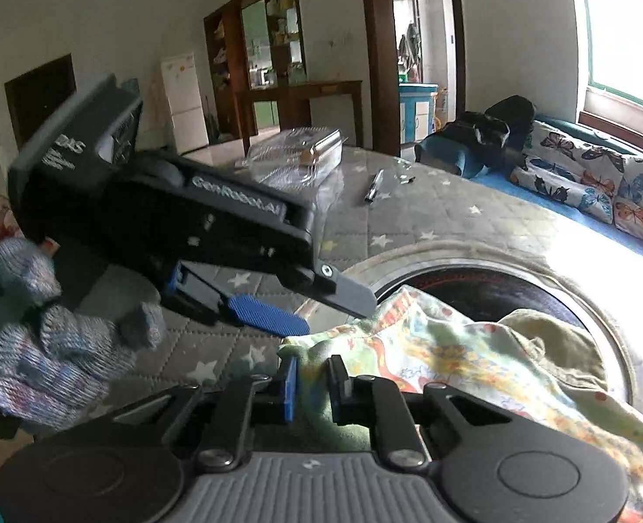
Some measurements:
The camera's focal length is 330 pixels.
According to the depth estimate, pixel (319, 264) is 16 centimeters from the camera.
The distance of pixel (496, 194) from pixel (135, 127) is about 52 centimeters.
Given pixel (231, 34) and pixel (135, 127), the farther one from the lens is pixel (231, 34).
